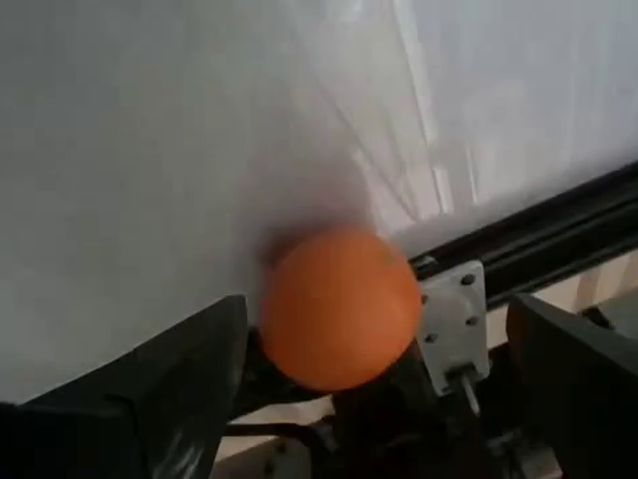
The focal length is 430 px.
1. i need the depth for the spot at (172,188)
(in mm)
204 millimetres
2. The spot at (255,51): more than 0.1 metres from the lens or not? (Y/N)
Y
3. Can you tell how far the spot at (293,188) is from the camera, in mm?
222 millimetres
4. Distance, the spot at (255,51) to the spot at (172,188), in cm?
7.5 centimetres
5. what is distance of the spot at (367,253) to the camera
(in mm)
209 millimetres
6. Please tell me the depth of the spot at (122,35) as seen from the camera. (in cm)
15.3 centimetres
